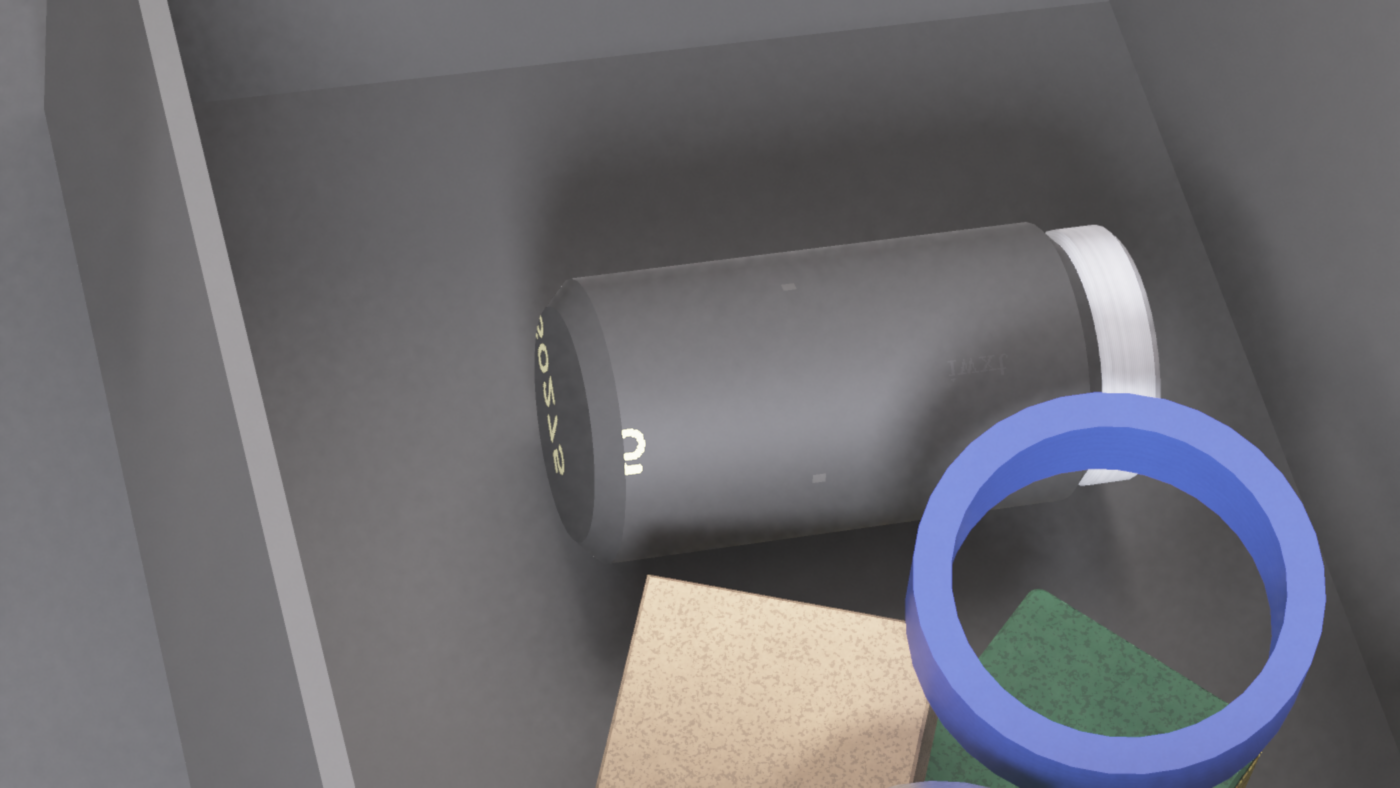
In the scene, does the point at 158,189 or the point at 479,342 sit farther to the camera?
the point at 479,342

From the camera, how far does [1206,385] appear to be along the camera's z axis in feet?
3.860

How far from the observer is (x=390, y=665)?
43.07 inches

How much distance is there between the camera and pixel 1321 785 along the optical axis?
43.69 inches

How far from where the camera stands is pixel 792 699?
1.033 m

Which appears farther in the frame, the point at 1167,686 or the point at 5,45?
the point at 5,45

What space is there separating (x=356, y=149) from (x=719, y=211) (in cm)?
9.6

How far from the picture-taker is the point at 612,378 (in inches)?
42.06

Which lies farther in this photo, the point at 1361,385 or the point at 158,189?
the point at 1361,385

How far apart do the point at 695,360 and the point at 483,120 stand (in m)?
0.149

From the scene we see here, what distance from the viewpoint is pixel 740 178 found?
1196 mm

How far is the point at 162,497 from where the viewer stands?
3.456 ft

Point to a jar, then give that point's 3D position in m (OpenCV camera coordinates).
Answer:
(821, 381), at (0.029, -0.003, 1.079)

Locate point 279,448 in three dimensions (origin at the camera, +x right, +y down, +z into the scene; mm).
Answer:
(-105, 14, 1126)

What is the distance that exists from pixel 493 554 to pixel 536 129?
0.136 m

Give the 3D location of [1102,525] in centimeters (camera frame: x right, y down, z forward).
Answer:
(10.2, 3.3, 114.6)

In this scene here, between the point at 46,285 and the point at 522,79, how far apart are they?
143 millimetres

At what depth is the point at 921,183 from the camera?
120.3 cm
